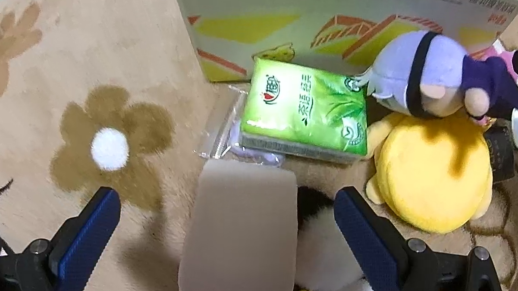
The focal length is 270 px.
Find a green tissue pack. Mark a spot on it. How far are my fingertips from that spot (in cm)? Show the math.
Where the fingertips would meet: pixel (226, 184), depth ≈ 13.1 cm
Green tissue pack: pixel (304, 111), depth ≈ 14.3 cm
Ahead = object depth − fingertip depth = 14.3 − 13.1 = 1.2 cm
Right of the fingertips ≈ 4.3 cm
Down from the fingertips ≈ -3.6 cm
Total distance = √(ahead² + right² + down²) = √(1.2² + 4.3² + (-3.6)²) = 5.7 cm
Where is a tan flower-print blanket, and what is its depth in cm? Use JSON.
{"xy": [74, 86], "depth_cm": 21.6}
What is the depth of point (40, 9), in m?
0.276
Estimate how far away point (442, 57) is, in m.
0.099
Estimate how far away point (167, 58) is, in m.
0.215
